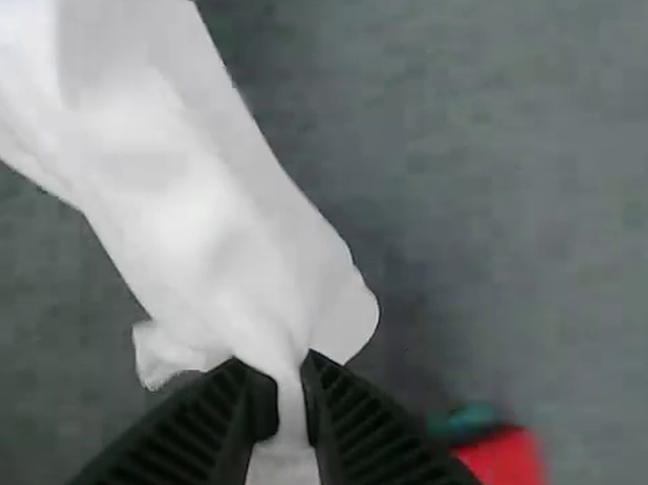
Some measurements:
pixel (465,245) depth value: 35 centimetres.
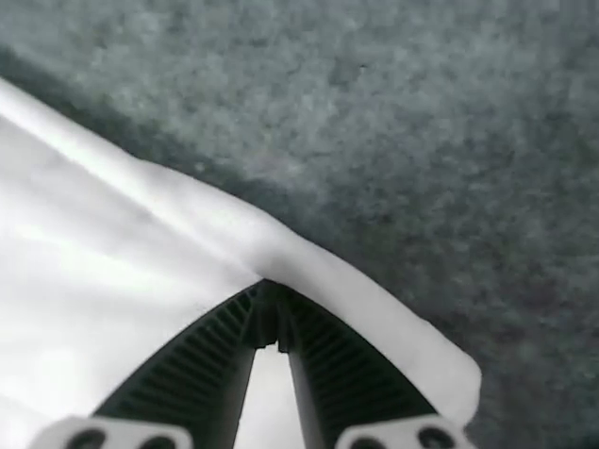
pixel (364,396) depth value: 9 centimetres.
